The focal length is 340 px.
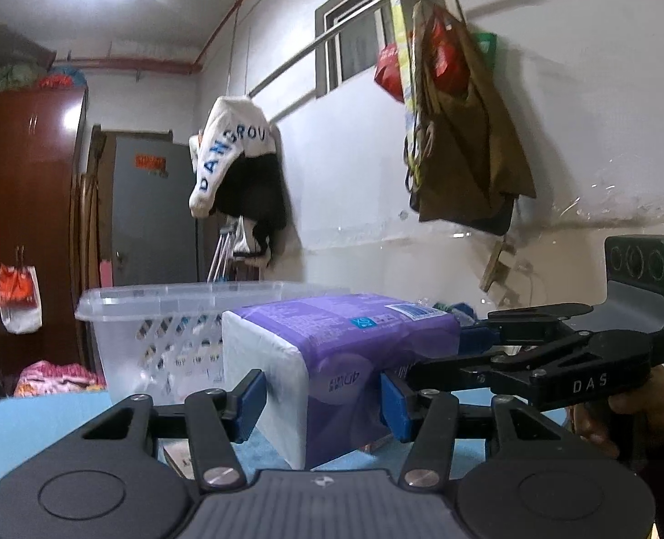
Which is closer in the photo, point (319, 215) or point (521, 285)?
point (521, 285)

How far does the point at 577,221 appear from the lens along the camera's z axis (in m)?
0.650

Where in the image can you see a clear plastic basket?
[161,335]

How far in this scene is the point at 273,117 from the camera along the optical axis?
64.96 inches

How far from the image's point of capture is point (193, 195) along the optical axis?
1.320 m

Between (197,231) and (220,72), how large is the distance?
1362 millimetres

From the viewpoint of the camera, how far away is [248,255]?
63.38 inches

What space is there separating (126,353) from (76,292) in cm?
234.2

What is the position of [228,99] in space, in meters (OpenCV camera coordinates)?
(-0.462, -0.789, 1.372)

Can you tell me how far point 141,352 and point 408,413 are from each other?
0.222m

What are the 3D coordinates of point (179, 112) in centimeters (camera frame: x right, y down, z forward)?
(-140.5, -151.2, 272.1)

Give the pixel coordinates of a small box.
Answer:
(180, 458)

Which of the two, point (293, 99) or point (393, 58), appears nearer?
point (393, 58)

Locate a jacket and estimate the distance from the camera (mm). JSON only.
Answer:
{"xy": [239, 171], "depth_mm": 1426}

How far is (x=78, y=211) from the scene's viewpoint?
202.5 cm

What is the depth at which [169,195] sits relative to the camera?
250.8 cm

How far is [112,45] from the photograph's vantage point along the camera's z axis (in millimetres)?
2123

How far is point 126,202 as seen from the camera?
2270 millimetres

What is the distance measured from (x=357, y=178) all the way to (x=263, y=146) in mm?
618

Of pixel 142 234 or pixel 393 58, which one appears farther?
pixel 142 234

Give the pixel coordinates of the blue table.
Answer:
(38,426)
